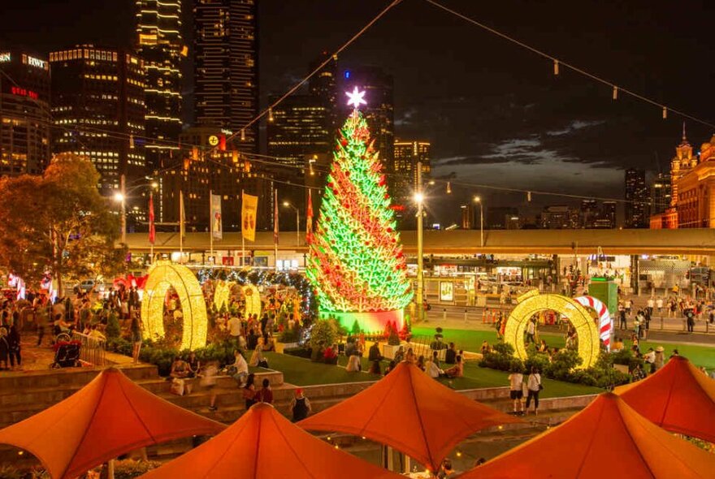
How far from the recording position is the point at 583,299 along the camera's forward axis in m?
25.8

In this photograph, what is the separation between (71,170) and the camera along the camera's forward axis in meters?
25.4

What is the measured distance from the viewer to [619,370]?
20.9 m

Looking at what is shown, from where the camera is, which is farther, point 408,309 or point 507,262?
point 507,262

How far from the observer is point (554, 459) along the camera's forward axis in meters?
6.83

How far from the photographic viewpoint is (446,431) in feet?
30.1

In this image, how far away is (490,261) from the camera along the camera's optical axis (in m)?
59.2

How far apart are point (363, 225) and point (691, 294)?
3483 cm

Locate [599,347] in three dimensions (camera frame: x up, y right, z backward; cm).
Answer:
(-337, 756, -2031)

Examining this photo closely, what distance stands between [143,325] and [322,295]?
8.45 metres

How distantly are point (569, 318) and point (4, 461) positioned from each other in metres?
15.7

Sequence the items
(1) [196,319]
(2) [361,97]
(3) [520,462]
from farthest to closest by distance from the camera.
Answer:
(2) [361,97], (1) [196,319], (3) [520,462]

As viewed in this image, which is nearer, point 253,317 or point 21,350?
point 21,350

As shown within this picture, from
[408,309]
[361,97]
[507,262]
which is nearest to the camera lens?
[361,97]

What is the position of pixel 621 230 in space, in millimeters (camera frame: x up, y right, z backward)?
(664, 20509, -50531)

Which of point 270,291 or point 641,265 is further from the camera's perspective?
point 641,265

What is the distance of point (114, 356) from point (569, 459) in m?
14.9

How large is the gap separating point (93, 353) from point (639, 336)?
23.2 metres

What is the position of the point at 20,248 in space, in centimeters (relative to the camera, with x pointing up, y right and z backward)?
(-33, -1284, -2477)

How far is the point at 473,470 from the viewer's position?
7043 millimetres

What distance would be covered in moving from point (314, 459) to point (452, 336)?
77.4ft

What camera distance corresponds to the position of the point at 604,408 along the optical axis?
7172 millimetres

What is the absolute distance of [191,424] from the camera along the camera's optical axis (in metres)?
9.00
